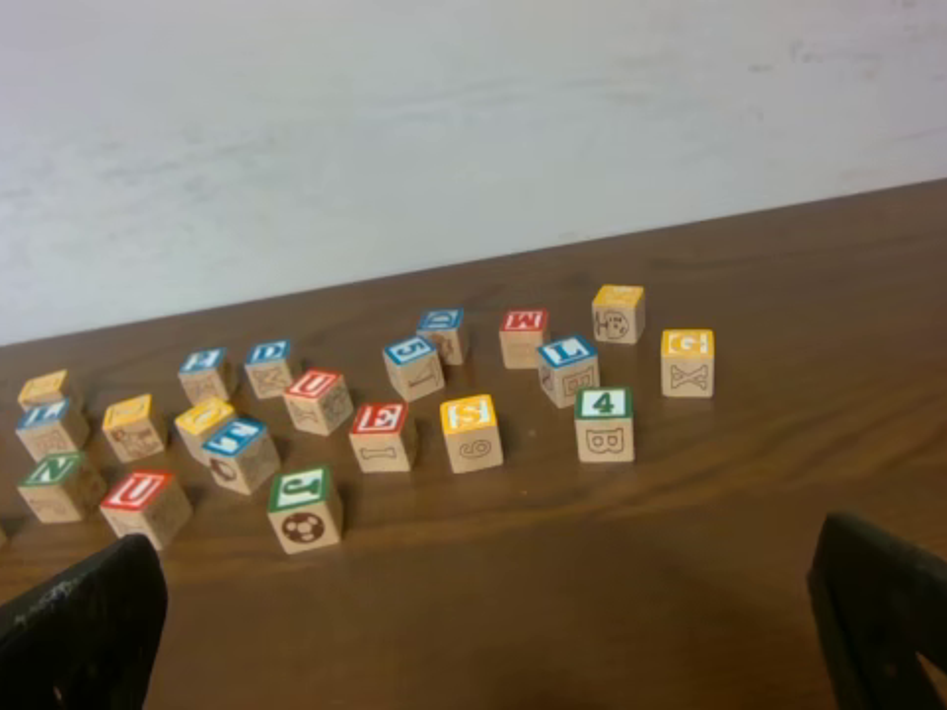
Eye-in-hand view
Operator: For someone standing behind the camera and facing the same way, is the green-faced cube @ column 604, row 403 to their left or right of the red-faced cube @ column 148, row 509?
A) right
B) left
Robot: A) right
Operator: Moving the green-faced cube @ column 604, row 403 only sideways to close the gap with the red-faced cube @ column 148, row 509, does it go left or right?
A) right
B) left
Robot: B) left
